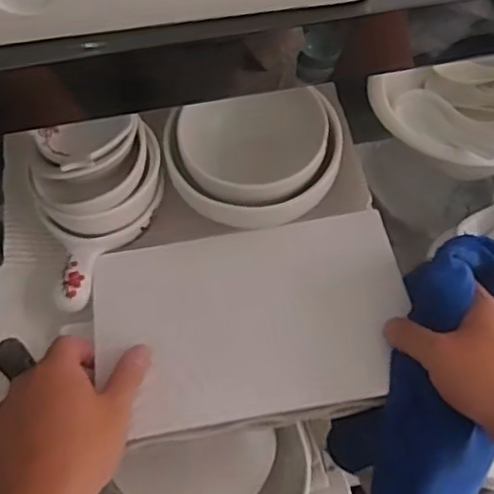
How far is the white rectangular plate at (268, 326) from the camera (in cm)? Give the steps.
Edges: (93, 356), (409, 303)
Real span ≈ 25.0 cm
Span in pixels = √((409 - 93)² + (356 - 303)²) = 320 px
Focal length ≈ 660 px
Distance from the camera = focal length · real span / span in pixels = 660 · 25.0 / 320 = 51.6 cm
